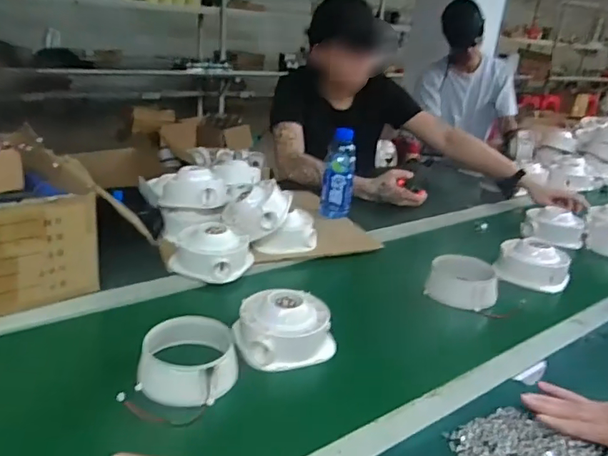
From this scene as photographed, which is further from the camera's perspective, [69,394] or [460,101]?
[460,101]

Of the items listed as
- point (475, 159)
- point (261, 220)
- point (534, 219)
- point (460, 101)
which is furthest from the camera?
point (460, 101)

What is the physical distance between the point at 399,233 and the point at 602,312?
40.3 centimetres

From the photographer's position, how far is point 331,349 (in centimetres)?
74.0

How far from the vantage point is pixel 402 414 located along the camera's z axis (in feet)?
2.037

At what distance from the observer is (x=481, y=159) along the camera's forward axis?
1.465m

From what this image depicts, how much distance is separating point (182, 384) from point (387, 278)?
20.74 inches

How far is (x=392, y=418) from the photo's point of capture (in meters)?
0.613

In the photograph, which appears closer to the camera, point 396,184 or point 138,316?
point 138,316

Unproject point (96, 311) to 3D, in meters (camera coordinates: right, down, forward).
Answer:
(-0.337, 0.135, 0.819)

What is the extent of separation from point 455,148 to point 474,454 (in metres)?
1.092

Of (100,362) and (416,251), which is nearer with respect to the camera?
(100,362)

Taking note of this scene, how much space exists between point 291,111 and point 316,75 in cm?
13.9

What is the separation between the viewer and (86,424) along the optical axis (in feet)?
2.722

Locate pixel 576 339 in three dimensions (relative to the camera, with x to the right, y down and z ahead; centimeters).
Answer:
(43.0, 17.6, 81.5)

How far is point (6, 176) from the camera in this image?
806mm

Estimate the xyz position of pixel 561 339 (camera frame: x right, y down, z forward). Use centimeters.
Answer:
(40.8, 17.7, 82.0)

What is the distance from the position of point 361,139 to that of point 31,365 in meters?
1.171

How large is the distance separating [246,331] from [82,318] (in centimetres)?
28.7

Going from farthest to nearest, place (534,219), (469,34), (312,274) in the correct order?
(469,34) > (534,219) > (312,274)

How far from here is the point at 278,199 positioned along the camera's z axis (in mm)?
974

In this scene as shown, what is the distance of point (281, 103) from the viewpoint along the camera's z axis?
1.622m

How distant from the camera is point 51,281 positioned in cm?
75.4
